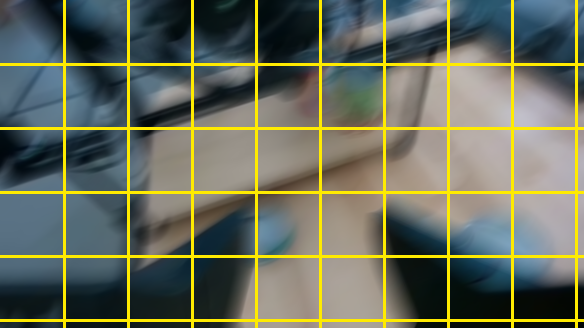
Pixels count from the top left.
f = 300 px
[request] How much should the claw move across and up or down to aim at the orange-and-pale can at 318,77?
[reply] right by 34 millimeters; up by 23 millimeters
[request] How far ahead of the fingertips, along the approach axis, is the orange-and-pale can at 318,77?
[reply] about 378 millimeters
